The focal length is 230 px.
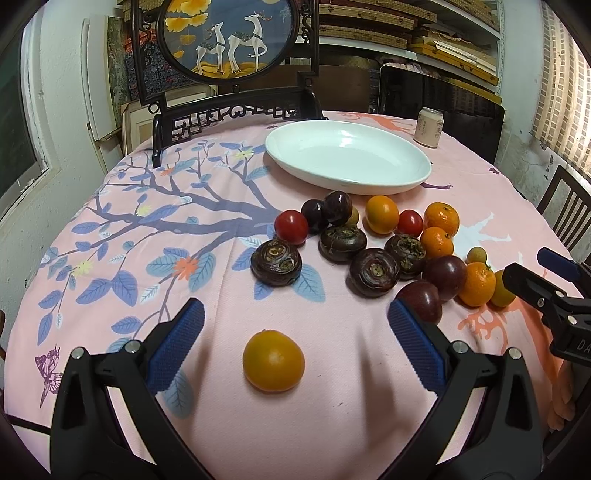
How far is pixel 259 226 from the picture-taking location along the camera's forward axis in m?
0.230

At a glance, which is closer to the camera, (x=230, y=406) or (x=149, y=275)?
(x=230, y=406)

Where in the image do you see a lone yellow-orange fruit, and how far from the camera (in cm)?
(273,361), 10.8 cm

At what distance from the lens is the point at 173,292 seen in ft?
0.555

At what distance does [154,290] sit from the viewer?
0.169m

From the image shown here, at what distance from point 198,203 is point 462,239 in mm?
326

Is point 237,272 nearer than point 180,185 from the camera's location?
Yes

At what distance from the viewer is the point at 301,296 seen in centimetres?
17.2

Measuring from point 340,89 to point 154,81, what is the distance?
111.6cm

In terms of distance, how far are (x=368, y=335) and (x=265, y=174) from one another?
24.0 cm

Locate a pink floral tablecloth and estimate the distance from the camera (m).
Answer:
[185,240], 0.215 m

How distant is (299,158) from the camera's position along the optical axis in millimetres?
334

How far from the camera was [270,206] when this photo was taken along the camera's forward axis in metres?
0.254

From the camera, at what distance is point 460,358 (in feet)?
0.181

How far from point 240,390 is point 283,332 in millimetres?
53

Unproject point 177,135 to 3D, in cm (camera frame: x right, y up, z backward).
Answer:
(-25.4, 21.3, -41.0)

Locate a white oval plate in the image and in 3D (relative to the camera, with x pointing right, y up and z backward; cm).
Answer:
(369, 185), at (7.9, 5.2, -22.8)

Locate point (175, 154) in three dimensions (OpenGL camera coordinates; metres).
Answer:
(-0.239, 0.159, -0.389)

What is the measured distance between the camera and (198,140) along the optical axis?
417 millimetres
